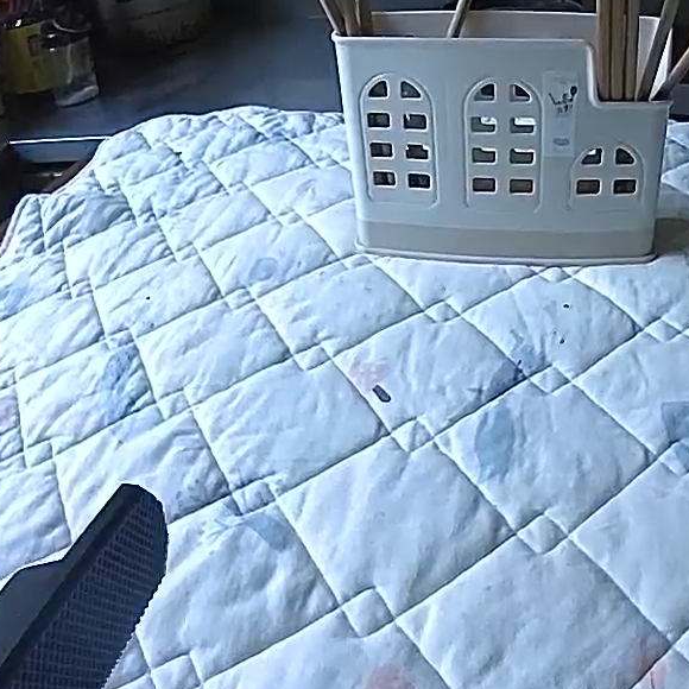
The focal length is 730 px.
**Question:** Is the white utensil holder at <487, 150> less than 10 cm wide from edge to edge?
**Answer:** No.

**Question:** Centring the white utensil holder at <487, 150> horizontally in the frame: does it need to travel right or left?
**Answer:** left

